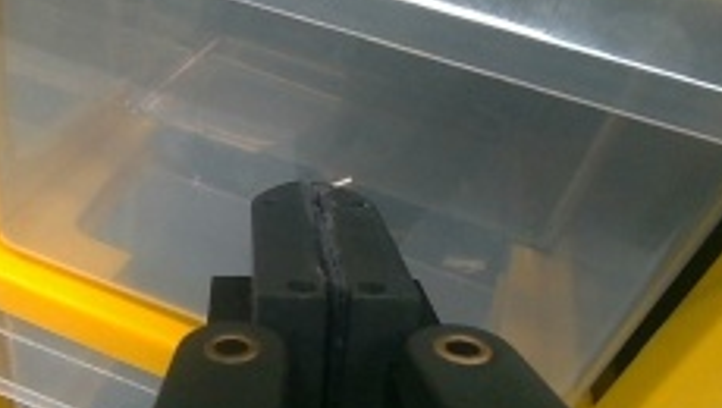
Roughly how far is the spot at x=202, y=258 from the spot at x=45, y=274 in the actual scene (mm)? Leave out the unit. 45
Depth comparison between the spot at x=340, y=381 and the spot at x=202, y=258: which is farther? spot at x=202, y=258
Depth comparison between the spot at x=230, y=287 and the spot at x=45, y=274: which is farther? spot at x=45, y=274
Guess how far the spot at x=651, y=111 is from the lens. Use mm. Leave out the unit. 84
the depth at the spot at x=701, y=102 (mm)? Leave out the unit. 85
